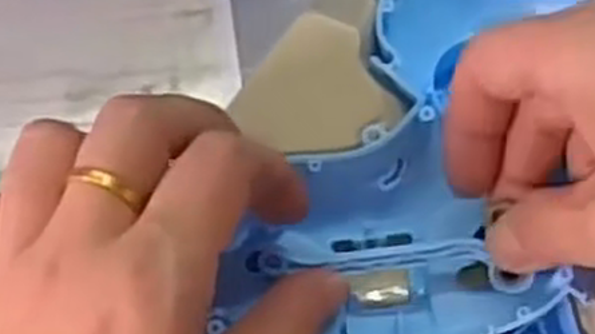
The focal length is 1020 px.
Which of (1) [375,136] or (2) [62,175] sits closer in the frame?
(2) [62,175]

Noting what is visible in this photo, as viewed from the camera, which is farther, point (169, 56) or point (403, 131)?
point (169, 56)

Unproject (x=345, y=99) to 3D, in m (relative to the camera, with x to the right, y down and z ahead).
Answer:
(0.014, -0.020, 0.304)

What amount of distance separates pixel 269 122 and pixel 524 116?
74 mm

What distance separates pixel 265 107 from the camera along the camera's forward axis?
0.302 metres

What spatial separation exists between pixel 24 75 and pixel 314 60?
0.112 m

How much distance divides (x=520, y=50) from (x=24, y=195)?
125 mm

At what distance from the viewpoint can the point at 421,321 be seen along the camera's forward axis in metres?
0.304

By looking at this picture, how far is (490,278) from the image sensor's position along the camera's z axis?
0.295 m

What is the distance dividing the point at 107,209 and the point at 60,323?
0.098 feet

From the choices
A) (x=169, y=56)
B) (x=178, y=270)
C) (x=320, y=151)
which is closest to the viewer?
(x=178, y=270)

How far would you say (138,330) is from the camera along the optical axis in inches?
9.01

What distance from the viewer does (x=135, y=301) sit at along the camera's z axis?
0.230 meters

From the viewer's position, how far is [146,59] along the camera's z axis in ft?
1.186

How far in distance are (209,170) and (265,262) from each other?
59 mm

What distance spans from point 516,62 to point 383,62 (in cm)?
6.3

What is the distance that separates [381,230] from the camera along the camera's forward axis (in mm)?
318

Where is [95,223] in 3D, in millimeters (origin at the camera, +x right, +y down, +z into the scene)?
(-47, 13, 244)

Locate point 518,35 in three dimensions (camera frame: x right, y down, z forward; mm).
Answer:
(55, -33, 251)

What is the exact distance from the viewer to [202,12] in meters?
0.364

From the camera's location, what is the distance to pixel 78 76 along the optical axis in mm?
362

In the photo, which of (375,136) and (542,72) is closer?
(542,72)

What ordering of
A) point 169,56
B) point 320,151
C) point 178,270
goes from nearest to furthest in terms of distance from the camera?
point 178,270, point 320,151, point 169,56
